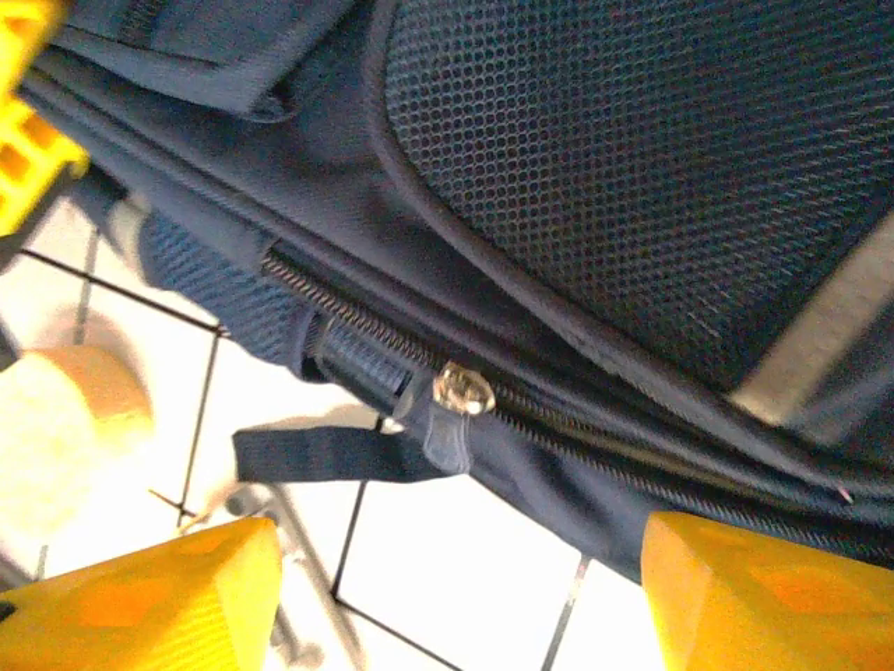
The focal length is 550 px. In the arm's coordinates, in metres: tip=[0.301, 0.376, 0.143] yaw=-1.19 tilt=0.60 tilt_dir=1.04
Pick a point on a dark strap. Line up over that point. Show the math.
Dark strap: pixel (330, 453)
Going straight down, the gripper lands at: (535, 475)
Gap right in the image ≈ -0.112 m
Gap up in the image ≈ -0.014 m, after correcting for the viewing angle (in raw pixels, the point is above the landing spot)
Image right, in the arm's axes = (cos(yaw), sin(yaw)) = (cos(-1.19), sin(-1.19)) = (0.372, -0.928)
Image up, in the arm's axes = (-sin(yaw), cos(yaw)) = (0.928, 0.372)
Move = gap right · image right + gap up · image up = -0.112 · (0.372, -0.928) + (-0.014) · (0.928, 0.372) = (-0.055, 0.099) m
Target = tip + move = (0.301, 0.376) + (-0.055, 0.099) = (0.246, 0.475) m
Length of the move = √((-0.055)² + 0.099²) = 0.113 m
Lined up already (within 0.02 m)? 0.113 ≥ 0.02, so no
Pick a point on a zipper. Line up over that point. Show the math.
Zipper: pixel (461, 390)
Going straight down, the gripper lands at: (535, 475)
Gap right in the image ≈ -0.011 m
Gap up in the image ≈ 0.024 m
Image right, in the arm's axes = (cos(yaw), sin(yaw)) = (cos(-1.19), sin(-1.19)) = (0.372, -0.928)
Image up, in the arm's axes = (-sin(yaw), cos(yaw)) = (0.928, 0.372)
Move = gap right · image right + gap up · image up = -0.011 · (0.372, -0.928) + 0.024 · (0.928, 0.372) = (0.018, 0.019) m
Target = tip + move = (0.301, 0.376) + (0.018, 0.019) = (0.319, 0.395) m
Length of the move = √(0.018² + 0.019²) = 0.026 m
Lined up already (within 0.02 m)? 0.026 ≥ 0.02, so no
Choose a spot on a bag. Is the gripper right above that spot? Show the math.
Bag: pixel (581, 236)
Going straight down, the gripper lands at: (535, 475)
Gap right in the image ≈ 0.017 m
Gap up in the image ≈ 0.055 m
Image right, in the arm's axes = (cos(yaw), sin(yaw)) = (cos(-1.19), sin(-1.19)) = (0.372, -0.928)
Image up, in the arm's axes = (-sin(yaw), cos(yaw)) = (0.928, 0.372)
Move = gap right · image right + gap up · image up = 0.017 · (0.372, -0.928) + 0.055 · (0.928, 0.372) = (0.057, 0.005) m
Target = tip + move = (0.301, 0.376) + (0.057, 0.005) = (0.358, 0.381) m
Length of the move = √(0.057² + 0.005²) = 0.057 m
Lined up (within 0.02 m)? 0.057 ≥ 0.02, so no
